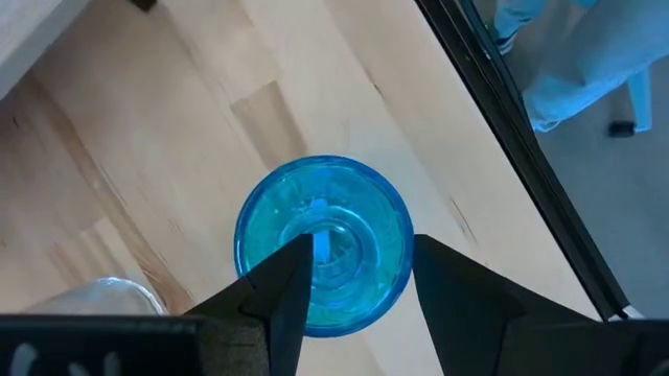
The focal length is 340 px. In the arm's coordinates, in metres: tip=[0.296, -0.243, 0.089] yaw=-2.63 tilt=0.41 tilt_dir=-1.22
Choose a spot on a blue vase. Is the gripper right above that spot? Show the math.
Blue vase: pixel (346, 274)
Going straight down, the gripper lands at: (360, 243)
Gap right in the picture ≈ -0.005 m
Gap up in the picture ≈ -0.011 m
Picture right, in the arm's axes = (cos(yaw), sin(yaw)) = (cos(-2.63), sin(-2.63)) = (-0.872, -0.490)
Picture up, in the arm's axes = (-sin(yaw), cos(yaw)) = (0.490, -0.872)
Move = gap right × picture right + gap up × picture up = -0.005 × (-0.872, -0.490) + (-0.011) × (0.490, -0.872) = (-0.001, 0.012) m
New position = tip + move = (0.296, -0.243) + (-0.001, 0.012) = (0.295, -0.231) m
Distance to move = √((-0.001)² + 0.012²) = 0.012 m
Lined up (within 0.02 m)? 0.012 < 0.02, so yes
